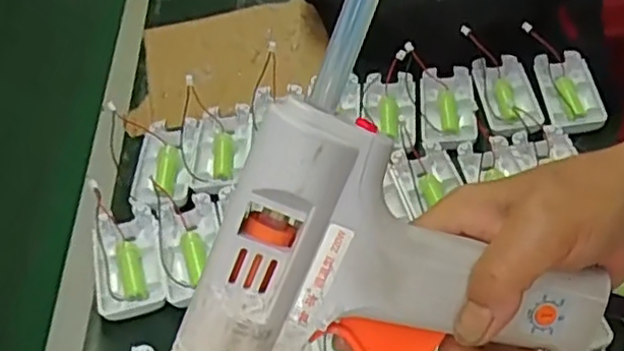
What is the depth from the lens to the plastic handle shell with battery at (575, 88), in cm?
55.1
